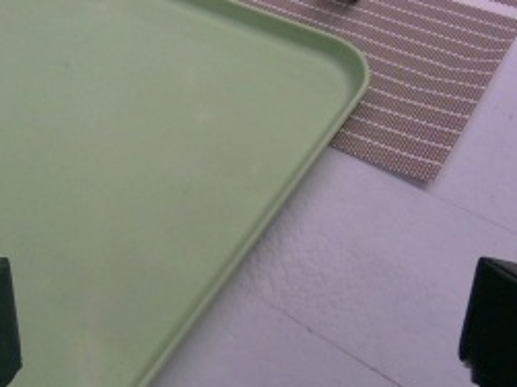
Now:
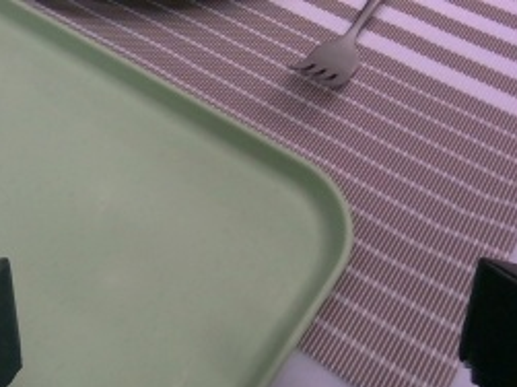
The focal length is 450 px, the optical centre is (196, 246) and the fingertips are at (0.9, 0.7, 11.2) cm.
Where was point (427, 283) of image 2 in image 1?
[426, 108]
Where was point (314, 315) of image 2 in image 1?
[339, 128]
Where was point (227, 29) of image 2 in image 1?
out of view
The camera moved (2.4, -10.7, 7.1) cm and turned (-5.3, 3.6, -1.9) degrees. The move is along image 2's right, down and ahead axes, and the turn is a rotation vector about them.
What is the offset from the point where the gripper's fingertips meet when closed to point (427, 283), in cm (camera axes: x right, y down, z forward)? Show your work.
In image 1: (426, 108)
Lens distortion: small
With the camera's turn undone = (426, 108) rotated by (5.3, -3.6, 1.9) degrees = (403, 73)
Disparity in y = 73 - 283 = -210 px
Pixels from centre = 73 - 246 = -173 px
Depth = (focal length × move down - pixels from centre × move ahead) / disparity = (450 × (-10.7) - (-173) × 7.1) / (-210) = (-4815 - (-1228.3)) / (-210) = -3586.7 / (-210) = 17.1 cm
Right of the camera = (x - centre x) × depth / focal length = (427 - 196) × 17.1 / 450 = 8.8 cm
Down from the camera = (y - centre y) × depth / focal length = (283 - 246) × 17.1 / 450 = 1.4 cm
From the fingertips = (right, down, depth) - fingertips = (8.8, 1.4, 17.1) - (0.9, 0.7, 11.2) = (7.9, 0.7, 5.9) cm
Is that point where the fingertips would close? no
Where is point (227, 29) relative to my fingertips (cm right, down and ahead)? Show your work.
In image 1: out of view, so can't triangulate
Estimated depth ≈ 22.8 cm
Right of the camera = (x - centre x) × depth / focal length = (227 - 196) × 22.8 / 450 = 1.6 cm
Down from the camera = (y - centre y) × depth / focal length = (29 - 246) × 22.8 / 450 = -11.0 cm
From the fingertips = (right, down, depth) - fingertips = (1.6, -11.0, 22.8) - (0.9, 0.7, 11.2) = (0.7, -11.7, 11.6) cm
Is that point where the fingertips would close? no
